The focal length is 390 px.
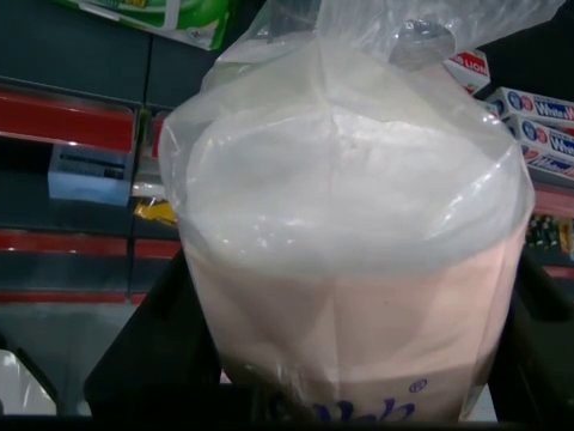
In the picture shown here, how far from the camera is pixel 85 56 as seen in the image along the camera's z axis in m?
0.332

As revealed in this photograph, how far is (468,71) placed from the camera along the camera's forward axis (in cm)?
42.8

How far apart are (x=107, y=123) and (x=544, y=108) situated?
1.669 feet

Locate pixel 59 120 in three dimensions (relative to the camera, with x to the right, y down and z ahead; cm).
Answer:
(-18.4, -7.7, 32.9)

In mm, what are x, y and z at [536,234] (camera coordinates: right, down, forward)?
(685, 52, 1030)

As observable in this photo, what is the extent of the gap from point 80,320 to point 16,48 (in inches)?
33.22

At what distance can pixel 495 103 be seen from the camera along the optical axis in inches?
18.15

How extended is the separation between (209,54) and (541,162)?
0.423m

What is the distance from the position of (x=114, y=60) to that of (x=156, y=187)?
1.231ft

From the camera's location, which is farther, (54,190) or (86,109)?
(54,190)

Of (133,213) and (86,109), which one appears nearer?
(86,109)

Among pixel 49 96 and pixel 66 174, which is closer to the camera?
pixel 49 96

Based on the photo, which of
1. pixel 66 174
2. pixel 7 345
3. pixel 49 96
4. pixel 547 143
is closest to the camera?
pixel 49 96

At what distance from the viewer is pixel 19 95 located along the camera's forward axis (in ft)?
1.031

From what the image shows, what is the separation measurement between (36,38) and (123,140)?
98mm

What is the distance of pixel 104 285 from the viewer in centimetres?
98.1

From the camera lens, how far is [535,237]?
1.026 metres

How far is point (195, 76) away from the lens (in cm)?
36.2

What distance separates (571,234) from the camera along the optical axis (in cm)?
106.9

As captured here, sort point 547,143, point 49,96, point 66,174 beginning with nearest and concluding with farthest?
point 49,96 < point 547,143 < point 66,174

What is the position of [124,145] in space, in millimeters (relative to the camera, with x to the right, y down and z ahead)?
(-142, -61, 353)

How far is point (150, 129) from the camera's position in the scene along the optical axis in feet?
1.142

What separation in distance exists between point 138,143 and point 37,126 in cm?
7.5
